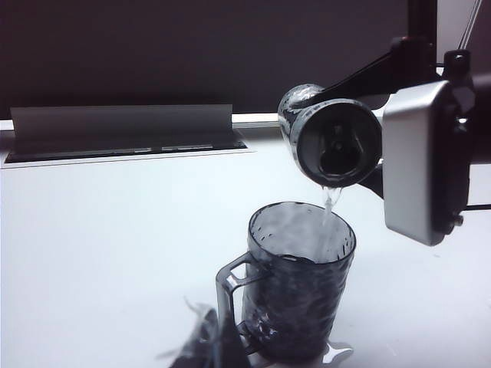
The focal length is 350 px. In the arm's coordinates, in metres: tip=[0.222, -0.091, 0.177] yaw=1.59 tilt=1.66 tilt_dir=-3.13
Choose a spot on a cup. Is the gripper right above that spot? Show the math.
Cup: pixel (299, 284)
Spot straight below the gripper: below the picture
Error right in the picture ≈ 0.042 m
Error up in the picture ≈ 0.106 m
Picture right, in the arm's axes = (cos(yaw), sin(yaw)) = (cos(1.59), sin(1.59)) = (-0.019, 1.000)
Picture up, in the arm's axes = (-sin(yaw), cos(yaw)) = (-1.000, -0.019)
Move = error right × picture right + error up × picture up = 0.042 × (-0.019, 1.000) + 0.106 × (-1.000, -0.019) = (-0.107, 0.040) m
New position = tip + move = (0.222, -0.091) + (-0.107, 0.040) = (0.115, -0.051) m
Length of the move = √((-0.107)² + 0.040²) = 0.114 m
Lined up (within 0.02 m)? 0.114 ≥ 0.02, so no
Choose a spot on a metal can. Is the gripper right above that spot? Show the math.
Metal can: pixel (331, 141)
Spot straight below the gripper: below the picture
Error right in the picture ≈ 0.057 m
Error up in the picture ≈ 0.134 m
Picture right, in the arm's axes = (cos(yaw), sin(yaw)) = (cos(1.59), sin(1.59)) = (-0.019, 1.000)
Picture up, in the arm's axes = (-sin(yaw), cos(yaw)) = (-1.000, -0.019)
Move = error right × picture right + error up × picture up = 0.057 × (-0.019, 1.000) + 0.134 × (-1.000, -0.019) = (-0.135, 0.054) m
New position = tip + move = (0.222, -0.091) + (-0.135, 0.054) = (0.087, -0.037) m
Length of the move = √((-0.135)² + 0.054²) = 0.145 m
Lined up (within 0.02 m)? 0.145 ≥ 0.02, so no
